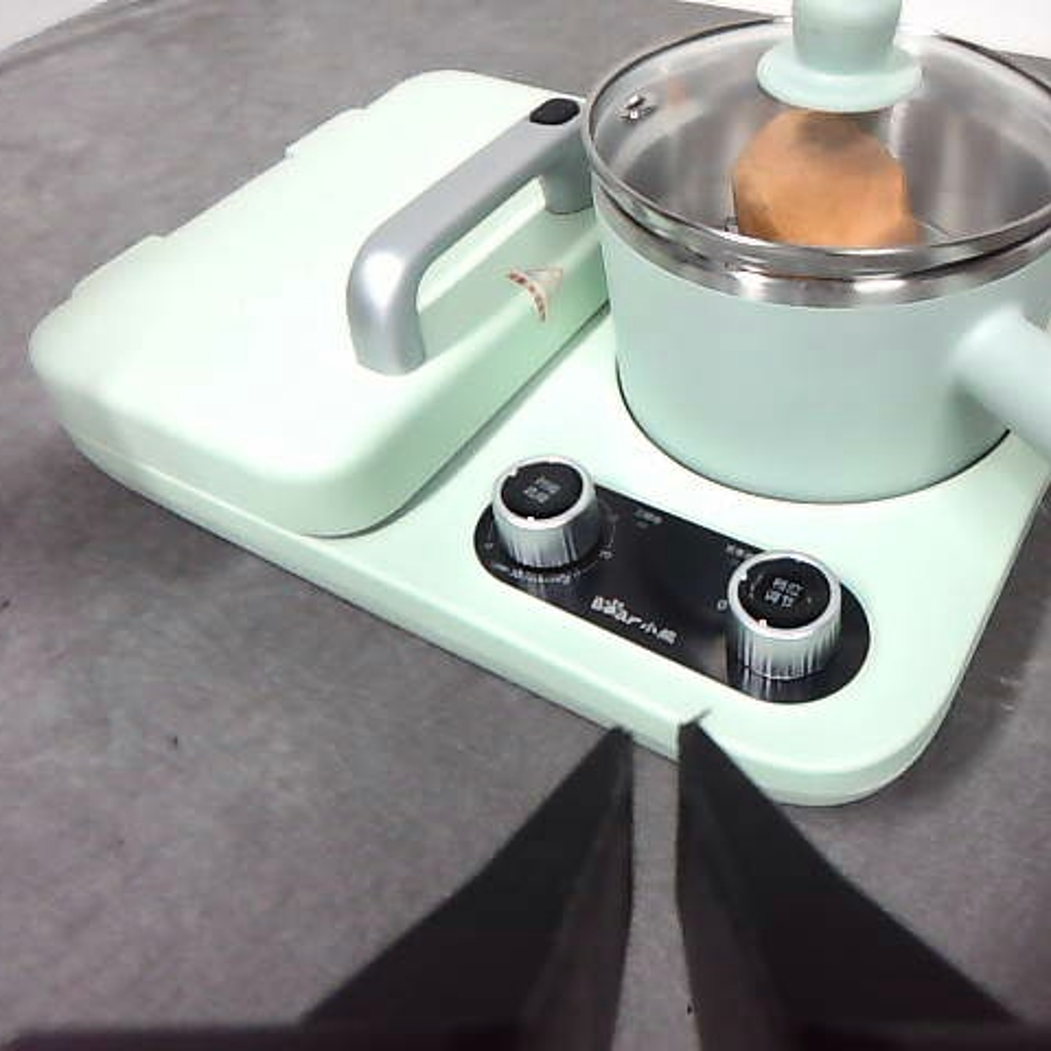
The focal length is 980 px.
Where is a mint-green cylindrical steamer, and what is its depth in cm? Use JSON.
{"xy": [795, 371], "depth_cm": 28.9}
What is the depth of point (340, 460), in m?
0.32
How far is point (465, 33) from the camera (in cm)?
71.3
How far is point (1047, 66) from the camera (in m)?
0.64
